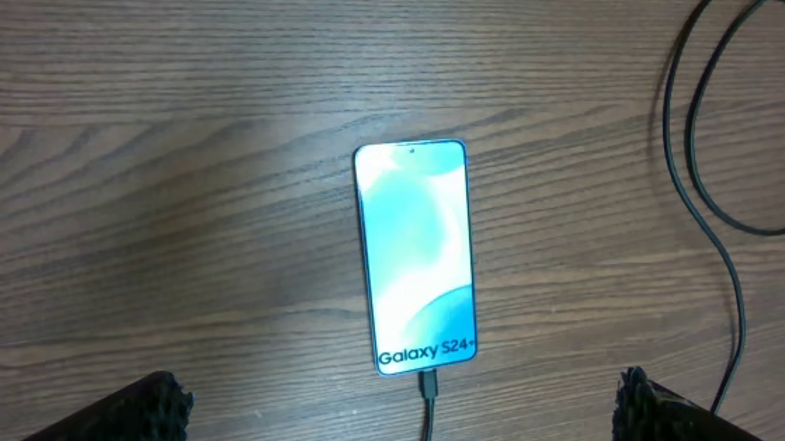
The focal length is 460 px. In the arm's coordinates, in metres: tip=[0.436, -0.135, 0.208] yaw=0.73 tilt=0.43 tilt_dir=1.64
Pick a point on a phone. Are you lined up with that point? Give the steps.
Phone: pixel (409, 173)
Where the gripper would land: (316, 248)
Gap right in the picture ~ 0.060 m
Gap up in the picture ~ 0.049 m
Picture right, in the arm's axes = (cos(yaw), sin(yaw)) = (cos(0.73), sin(0.73)) = (0.745, 0.667)
Picture up, in the arm's axes = (-sin(yaw), cos(yaw)) = (-0.667, 0.745)
Move = gap right * picture right + gap up * picture up = 0.060 * (0.745, 0.667) + 0.049 * (-0.667, 0.745) = (0.012, 0.077) m
New position = tip + move = (0.436, -0.135) + (0.012, 0.077) = (0.448, -0.058) m
Distance to move = sqrt(0.012**2 + 0.077**2) = 0.078 m
Lined up (within 0.02 m)? 0.078 >= 0.02, so no
